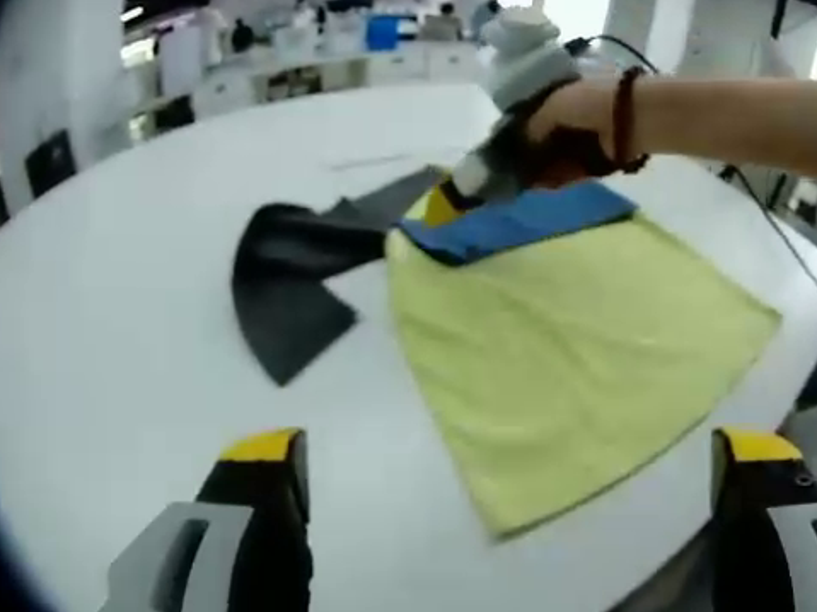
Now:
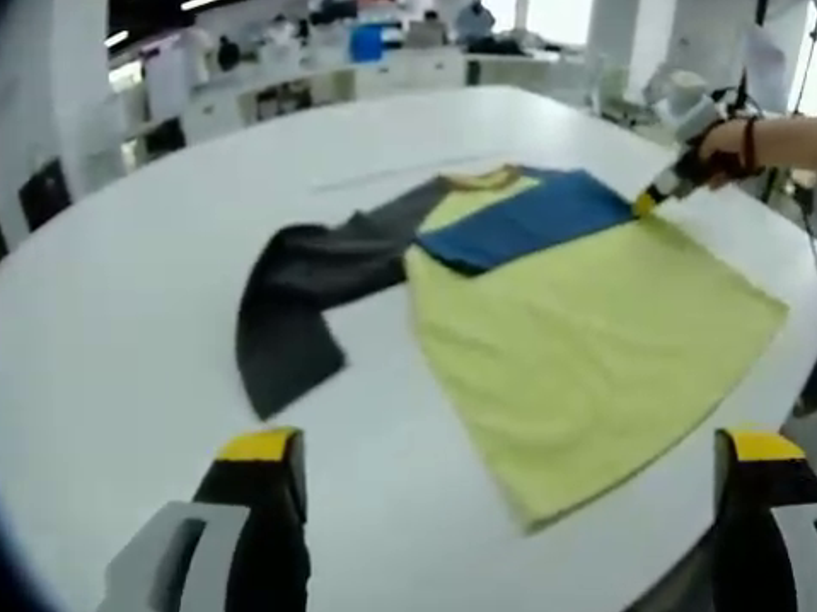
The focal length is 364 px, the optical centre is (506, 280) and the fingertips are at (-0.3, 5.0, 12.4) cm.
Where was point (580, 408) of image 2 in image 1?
[562, 411]
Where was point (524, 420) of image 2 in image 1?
[506, 416]
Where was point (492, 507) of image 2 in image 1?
[463, 514]
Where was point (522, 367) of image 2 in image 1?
[504, 366]
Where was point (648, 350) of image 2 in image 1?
[640, 348]
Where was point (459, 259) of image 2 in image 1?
[442, 250]
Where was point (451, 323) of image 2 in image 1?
[430, 316]
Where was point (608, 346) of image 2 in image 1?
[594, 347]
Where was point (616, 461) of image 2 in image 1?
[595, 470]
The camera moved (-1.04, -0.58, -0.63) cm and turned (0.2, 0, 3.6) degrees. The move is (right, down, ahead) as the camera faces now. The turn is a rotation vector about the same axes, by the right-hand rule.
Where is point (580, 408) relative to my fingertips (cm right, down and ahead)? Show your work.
In image 1: (562, 411)
Lens distortion: too large to triangulate
Depth by eye ≈ 23.9 cm
Right of the camera ≈ 5.2 cm
Down from the camera ≈ 8.9 cm
From the fingertips = (right, down, depth) - fingertips = (5.2, 8.9, 23.9) - (-0.3, 5.0, 12.4) = (5.5, 3.9, 11.5) cm
Would the fingertips close on that exact spot? no
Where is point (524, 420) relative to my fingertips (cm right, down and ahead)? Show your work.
In image 1: (506, 416)
Lens distortion: small
With the camera's turn undone = (506, 416) rotated by (-0.2, 0, -3.6) degrees = (515, 417)
Parallax in x = 515 - 524 = -9 px, too small to triangulate
Depth by eye ≈ 23.0 cm
Right of the camera ≈ 1.2 cm
Down from the camera ≈ 9.3 cm
From the fingertips = (right, down, depth) - fingertips = (1.2, 9.3, 23.0) - (-0.3, 5.0, 12.4) = (1.5, 4.3, 10.6) cm
Would the fingertips close on that exact spot? no
